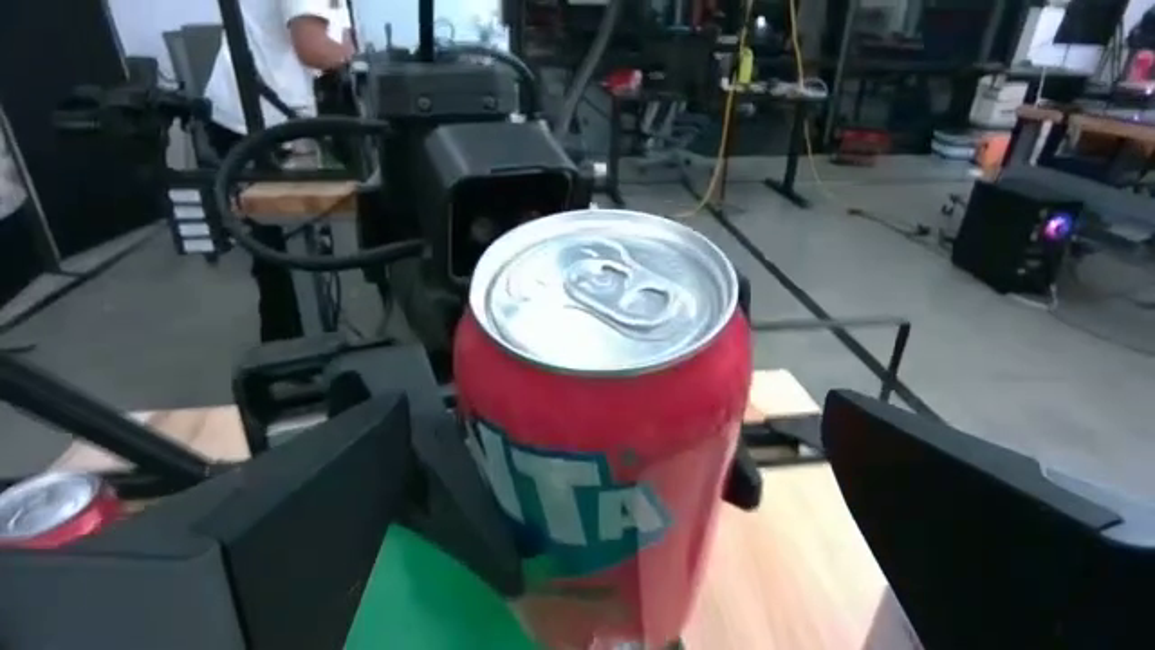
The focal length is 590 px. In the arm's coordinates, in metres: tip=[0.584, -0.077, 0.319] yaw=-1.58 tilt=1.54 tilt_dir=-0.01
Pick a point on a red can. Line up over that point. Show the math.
Red can: pixel (603, 340)
Spot straight below the gripper: (632, 420)
Offset right in the picture ≈ -0.006 m
Offset up in the picture ≈ 0.004 m
Picture right, in the arm's axes = (cos(yaw), sin(yaw)) = (cos(-1.58), sin(-1.58)) = (-0.009, -1.000)
Picture up, in the arm's axes = (-sin(yaw), cos(yaw)) = (1.000, -0.009)
Move = offset right * picture right + offset up * picture up = -0.006 * (-0.009, -1.000) + 0.004 * (1.000, -0.009) = (0.004, 0.006) m
Goal = tip + move = (0.584, -0.077) + (0.004, 0.006) = (0.588, -0.071) m
Distance to move = sqrt(0.004^2 + 0.006^2) = 0.007 m
Already lined up (within 0.02 m)? 0.007 < 0.02, so yes
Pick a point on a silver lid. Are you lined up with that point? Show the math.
Silver lid: pixel (603, 291)
Spot straight below the gripper: (632, 420)
Offset right in the picture ≈ -0.005 m
Offset up in the picture ≈ 0.017 m
Picture right, in the arm's axes = (cos(yaw), sin(yaw)) = (cos(-1.58), sin(-1.58)) = (-0.009, -1.000)
Picture up, in the arm's axes = (-sin(yaw), cos(yaw)) = (1.000, -0.009)
Move = offset right * picture right + offset up * picture up = -0.005 * (-0.009, -1.000) + 0.017 * (1.000, -0.009) = (0.017, 0.005) m
Goal = tip + move = (0.584, -0.077) + (0.017, 0.005) = (0.601, -0.072) m
Distance to move = sqrt(0.017^2 + 0.005^2) = 0.018 m
Lined up (within 0.02 m)? 0.018 < 0.02, so yes
